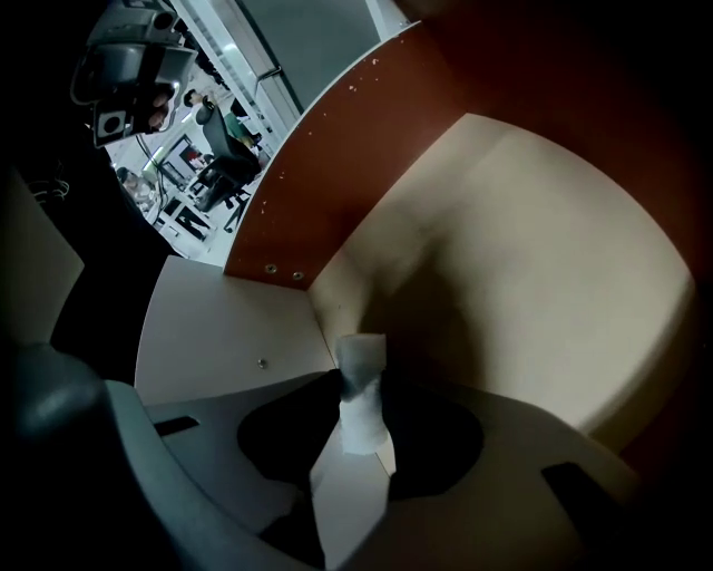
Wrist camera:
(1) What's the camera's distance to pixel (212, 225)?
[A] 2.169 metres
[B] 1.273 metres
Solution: B
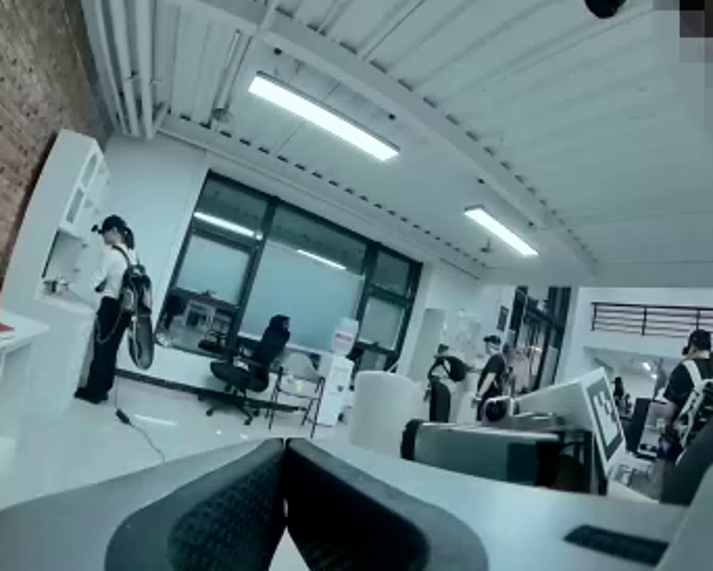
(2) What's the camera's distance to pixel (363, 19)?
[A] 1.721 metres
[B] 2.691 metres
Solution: A
